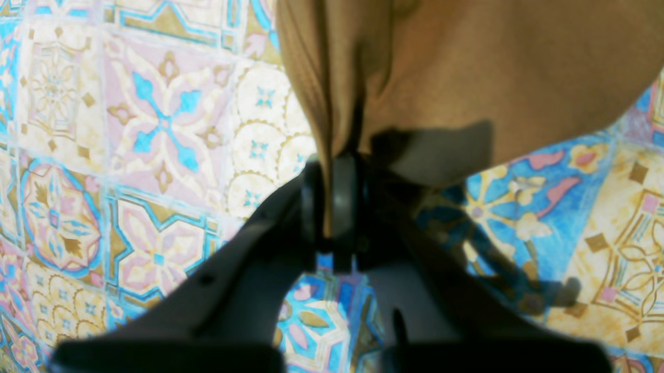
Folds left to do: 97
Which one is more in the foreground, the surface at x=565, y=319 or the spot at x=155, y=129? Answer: The surface at x=565, y=319
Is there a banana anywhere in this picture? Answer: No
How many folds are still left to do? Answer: There are 97 folds left to do.
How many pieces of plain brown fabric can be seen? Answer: One
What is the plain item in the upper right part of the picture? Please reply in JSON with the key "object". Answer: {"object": "brown cloth"}
